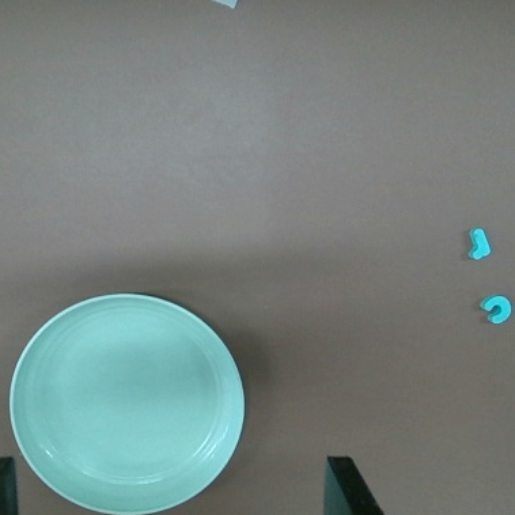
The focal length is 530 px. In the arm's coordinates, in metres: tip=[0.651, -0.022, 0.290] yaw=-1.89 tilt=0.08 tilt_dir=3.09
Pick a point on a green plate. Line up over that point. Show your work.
Green plate: pixel (127, 392)
Spot straight below the gripper: (185, 283)
Gap right in the image ≈ -0.055 m
Gap up in the image ≈ -0.095 m
Image right, in the arm's axes = (cos(yaw), sin(yaw)) = (cos(-1.89), sin(-1.89)) = (-0.314, -0.949)
Image up, in the arm's axes = (-sin(yaw), cos(yaw)) = (0.949, -0.314)
Move = gap right × image right + gap up × image up = -0.055 × (-0.314, -0.949) + (-0.095) × (0.949, -0.314) = (-0.073, 0.082) m
New position = tip + move = (0.651, -0.022) + (-0.073, 0.082) = (0.578, 0.060) m
Length of the move = √((-0.073)² + 0.082²) = 0.110 m
Lined up to begin with (within 0.02 m)? 0.110 ≥ 0.02, so no
